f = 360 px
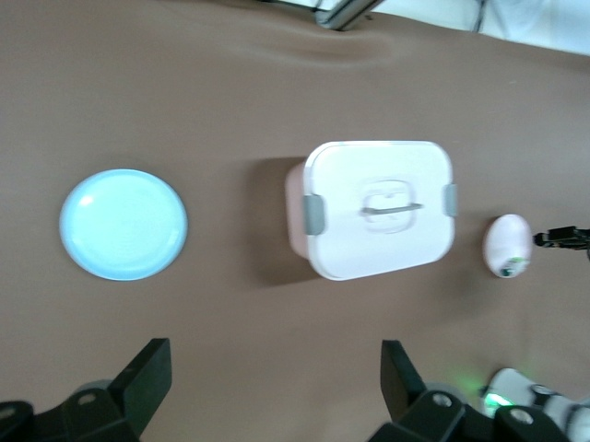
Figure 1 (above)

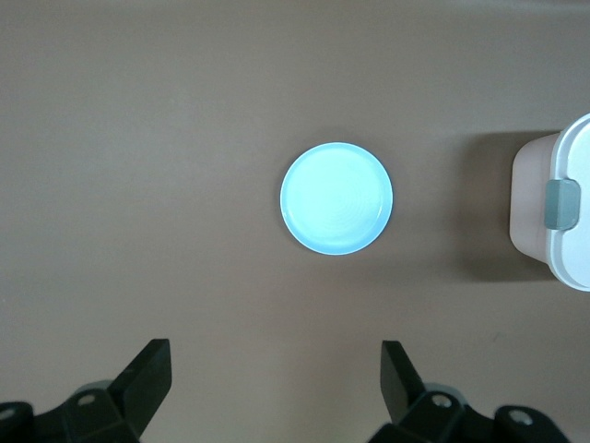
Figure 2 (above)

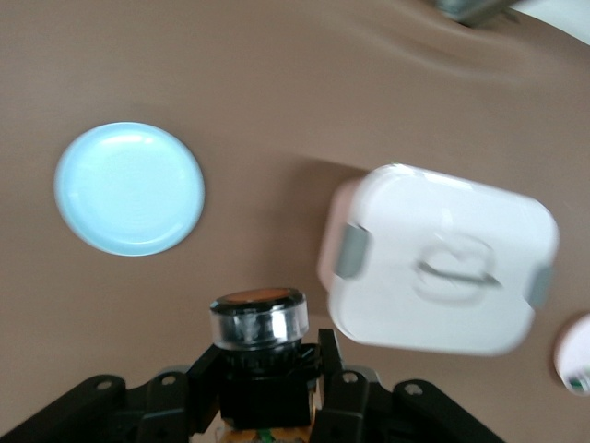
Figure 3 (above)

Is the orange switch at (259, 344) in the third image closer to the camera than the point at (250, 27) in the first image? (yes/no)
Yes

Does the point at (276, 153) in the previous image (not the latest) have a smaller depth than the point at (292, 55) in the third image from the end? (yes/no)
Yes

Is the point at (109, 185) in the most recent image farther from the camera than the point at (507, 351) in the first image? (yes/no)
No

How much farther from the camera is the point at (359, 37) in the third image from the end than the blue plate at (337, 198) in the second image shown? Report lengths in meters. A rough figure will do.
0.18m

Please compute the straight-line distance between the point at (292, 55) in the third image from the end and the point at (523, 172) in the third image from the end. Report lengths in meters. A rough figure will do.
0.79m

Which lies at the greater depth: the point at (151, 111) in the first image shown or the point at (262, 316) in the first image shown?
The point at (262, 316) in the first image shown

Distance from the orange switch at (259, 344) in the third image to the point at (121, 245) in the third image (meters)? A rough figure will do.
0.46m

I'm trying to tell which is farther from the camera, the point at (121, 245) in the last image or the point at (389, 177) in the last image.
The point at (121, 245) in the last image

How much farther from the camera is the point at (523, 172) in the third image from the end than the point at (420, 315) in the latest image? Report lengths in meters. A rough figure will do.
0.58m

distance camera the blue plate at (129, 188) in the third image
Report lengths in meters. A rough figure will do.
0.50m

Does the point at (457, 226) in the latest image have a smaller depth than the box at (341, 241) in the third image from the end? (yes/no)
Yes

